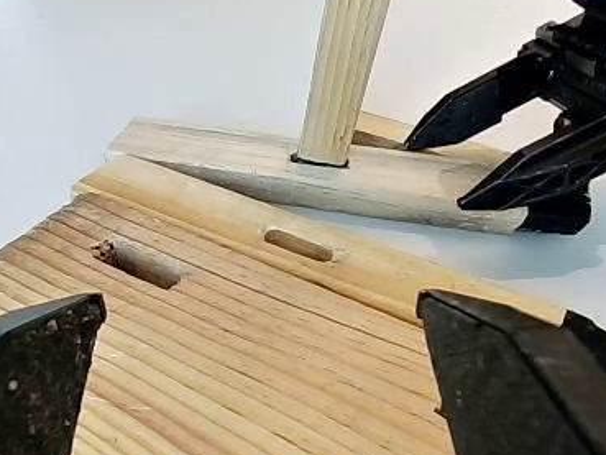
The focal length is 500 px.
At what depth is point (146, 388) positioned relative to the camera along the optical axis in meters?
0.159

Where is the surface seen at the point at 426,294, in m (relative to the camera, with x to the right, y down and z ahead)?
(0.023, 0.013, 0.098)

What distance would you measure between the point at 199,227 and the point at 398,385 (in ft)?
0.378

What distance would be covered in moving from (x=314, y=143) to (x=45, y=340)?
21.7 centimetres

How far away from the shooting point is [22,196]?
0.890ft

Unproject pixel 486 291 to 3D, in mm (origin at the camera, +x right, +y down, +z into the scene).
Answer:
(76, 27, 216)

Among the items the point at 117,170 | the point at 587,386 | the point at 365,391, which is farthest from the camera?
the point at 117,170

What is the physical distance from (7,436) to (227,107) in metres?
0.321

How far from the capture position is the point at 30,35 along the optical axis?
422mm

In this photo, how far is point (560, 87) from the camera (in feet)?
0.885

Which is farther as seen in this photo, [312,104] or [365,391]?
[312,104]

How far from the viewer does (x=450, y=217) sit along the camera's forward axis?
0.906 ft

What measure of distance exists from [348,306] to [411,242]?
0.082 meters

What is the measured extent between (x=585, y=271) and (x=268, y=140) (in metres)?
0.180

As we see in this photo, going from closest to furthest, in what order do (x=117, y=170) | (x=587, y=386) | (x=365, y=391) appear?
(x=587, y=386) → (x=365, y=391) → (x=117, y=170)

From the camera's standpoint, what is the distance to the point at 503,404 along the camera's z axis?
70mm

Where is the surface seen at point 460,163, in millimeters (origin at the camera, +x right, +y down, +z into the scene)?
(86, -34, 292)

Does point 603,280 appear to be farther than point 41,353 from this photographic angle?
Yes

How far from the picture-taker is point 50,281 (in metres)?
0.191

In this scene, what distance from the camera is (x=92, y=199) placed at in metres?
0.236

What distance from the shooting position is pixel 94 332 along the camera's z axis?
3.55 inches

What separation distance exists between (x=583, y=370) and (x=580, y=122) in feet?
0.741

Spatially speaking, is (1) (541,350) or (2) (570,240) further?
(2) (570,240)
